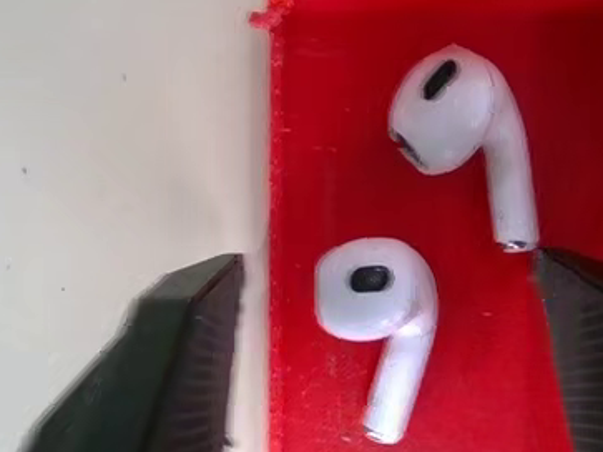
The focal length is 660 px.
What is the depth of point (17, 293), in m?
0.115
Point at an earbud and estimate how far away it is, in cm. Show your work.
Location: (376, 293)
Endpoints: (376, 238), (376, 441)
Apparent span = 441 - 238 = 203 px
Real span ≈ 3.4 cm
Depth = focal length * real span / apparent span = 660 * 3.4 / 203 = 11.1 cm
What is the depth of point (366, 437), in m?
0.111
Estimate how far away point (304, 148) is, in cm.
10.9
